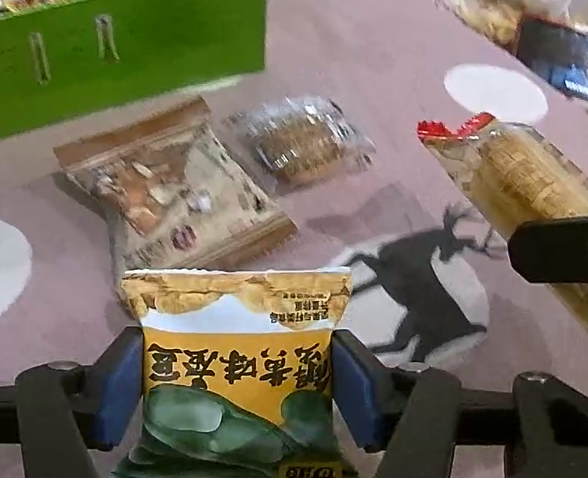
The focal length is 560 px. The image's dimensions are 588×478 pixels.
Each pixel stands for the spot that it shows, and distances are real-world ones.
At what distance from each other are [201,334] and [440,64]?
28.5 centimetres

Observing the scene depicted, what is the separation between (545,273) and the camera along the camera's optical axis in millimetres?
146

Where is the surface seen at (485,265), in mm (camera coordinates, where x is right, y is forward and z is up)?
(85, 237, -12)

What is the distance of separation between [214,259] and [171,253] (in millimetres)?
17

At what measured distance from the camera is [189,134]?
0.25 metres

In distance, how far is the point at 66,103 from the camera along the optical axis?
0.28 m

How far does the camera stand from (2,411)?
3.36 inches

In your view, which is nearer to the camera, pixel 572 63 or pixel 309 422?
pixel 309 422

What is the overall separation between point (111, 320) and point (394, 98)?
8.28 inches

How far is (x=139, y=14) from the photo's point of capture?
26.9 centimetres

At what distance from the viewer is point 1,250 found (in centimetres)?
22.3

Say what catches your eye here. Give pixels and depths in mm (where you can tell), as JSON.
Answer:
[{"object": "nut packet", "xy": [174, 180], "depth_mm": 235}, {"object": "green box", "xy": [24, 83], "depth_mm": 260}, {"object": "clear biscuit packet", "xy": [299, 144]}]

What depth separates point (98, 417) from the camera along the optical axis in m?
0.10

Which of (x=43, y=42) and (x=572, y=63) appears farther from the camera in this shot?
(x=572, y=63)

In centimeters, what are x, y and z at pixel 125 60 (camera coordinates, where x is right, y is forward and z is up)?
(-9.0, 28.3, 9.7)

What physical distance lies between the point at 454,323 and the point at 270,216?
87 millimetres

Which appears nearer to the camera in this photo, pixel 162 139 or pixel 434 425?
pixel 434 425

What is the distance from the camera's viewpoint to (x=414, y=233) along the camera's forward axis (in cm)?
24.8
